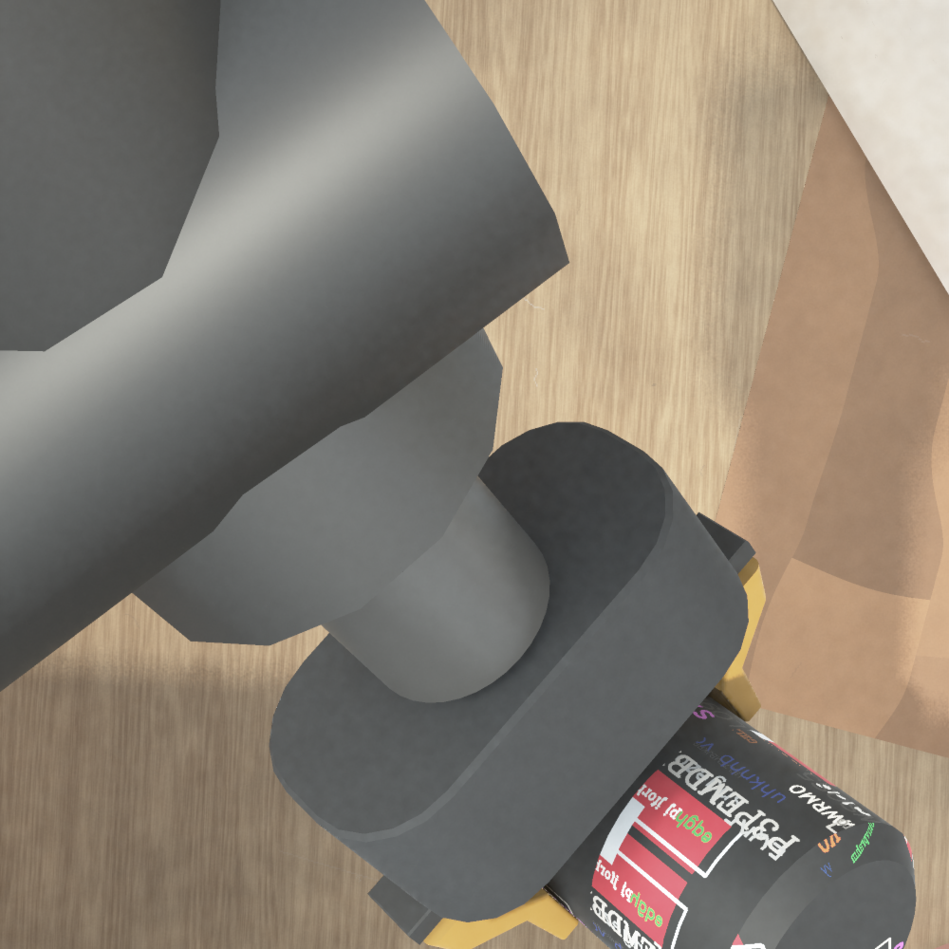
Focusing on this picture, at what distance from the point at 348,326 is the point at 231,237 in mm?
25

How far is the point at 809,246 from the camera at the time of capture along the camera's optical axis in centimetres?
67.9

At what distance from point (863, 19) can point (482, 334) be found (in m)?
0.332

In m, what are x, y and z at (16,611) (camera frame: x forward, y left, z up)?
(0.257, 0.068, -0.020)

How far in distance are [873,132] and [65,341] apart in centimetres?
47.7

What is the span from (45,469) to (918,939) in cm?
53.0

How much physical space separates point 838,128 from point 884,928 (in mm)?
369

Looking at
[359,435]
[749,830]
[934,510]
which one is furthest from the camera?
[934,510]

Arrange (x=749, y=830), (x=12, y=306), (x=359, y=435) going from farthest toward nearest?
(x=749, y=830) > (x=359, y=435) > (x=12, y=306)

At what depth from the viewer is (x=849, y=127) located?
67.5cm

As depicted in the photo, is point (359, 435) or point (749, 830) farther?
point (749, 830)

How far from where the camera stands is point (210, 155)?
9.09 inches

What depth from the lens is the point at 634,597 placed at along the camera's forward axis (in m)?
0.359

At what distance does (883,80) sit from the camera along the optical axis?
0.610m

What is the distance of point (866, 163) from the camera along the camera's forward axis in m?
0.679

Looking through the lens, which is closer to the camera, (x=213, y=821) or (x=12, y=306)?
(x=12, y=306)

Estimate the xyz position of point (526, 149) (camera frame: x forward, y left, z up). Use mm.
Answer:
(680, -20, 127)

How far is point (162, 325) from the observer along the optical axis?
0.779 feet

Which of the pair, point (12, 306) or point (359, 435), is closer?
point (12, 306)

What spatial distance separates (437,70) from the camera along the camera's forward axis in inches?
9.25

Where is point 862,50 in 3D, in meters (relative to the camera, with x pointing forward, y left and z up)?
(0.613, -0.137, 0.149)

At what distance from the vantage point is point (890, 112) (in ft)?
2.038

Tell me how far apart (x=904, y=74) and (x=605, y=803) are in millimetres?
314
